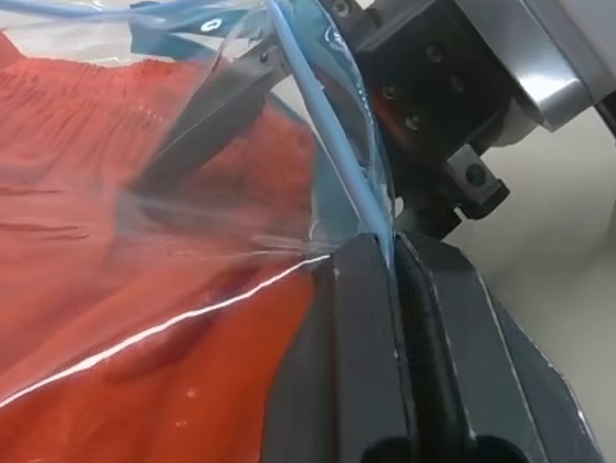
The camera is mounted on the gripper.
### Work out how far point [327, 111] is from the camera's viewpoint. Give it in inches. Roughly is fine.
5 inches

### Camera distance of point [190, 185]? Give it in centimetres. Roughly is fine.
16 centimetres

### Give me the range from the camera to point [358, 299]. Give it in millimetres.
72 millimetres

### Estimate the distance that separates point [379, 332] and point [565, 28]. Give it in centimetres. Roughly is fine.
8 centimetres

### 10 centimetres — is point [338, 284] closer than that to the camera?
yes

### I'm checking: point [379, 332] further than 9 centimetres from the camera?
no

